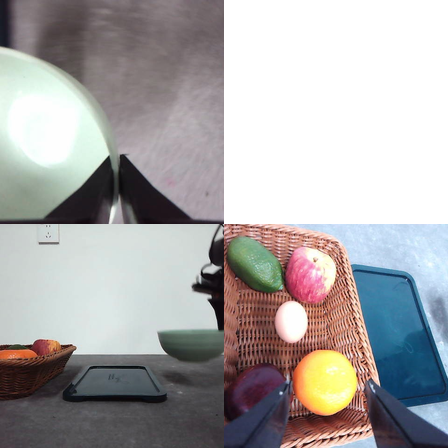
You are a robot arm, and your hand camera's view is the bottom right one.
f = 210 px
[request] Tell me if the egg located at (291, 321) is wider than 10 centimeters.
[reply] no
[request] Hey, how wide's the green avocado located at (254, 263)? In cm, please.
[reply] approximately 5.5 centimeters
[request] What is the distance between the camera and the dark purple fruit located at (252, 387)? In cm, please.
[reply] approximately 20.6 centimeters
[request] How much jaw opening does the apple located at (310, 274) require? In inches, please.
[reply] approximately 2.6 inches
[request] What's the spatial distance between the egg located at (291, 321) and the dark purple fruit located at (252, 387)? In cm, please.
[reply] approximately 9.7 centimeters
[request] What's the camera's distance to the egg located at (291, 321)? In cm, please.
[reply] approximately 27.0 centimeters
